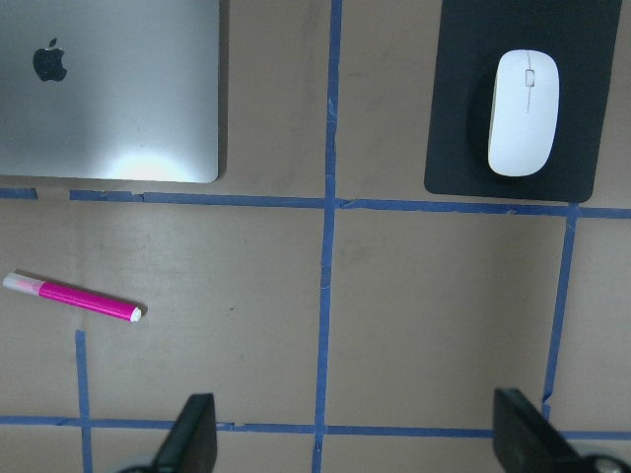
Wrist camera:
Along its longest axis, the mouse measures 11.3 cm.
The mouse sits 40.9 cm from the camera.
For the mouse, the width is 6.1 cm.
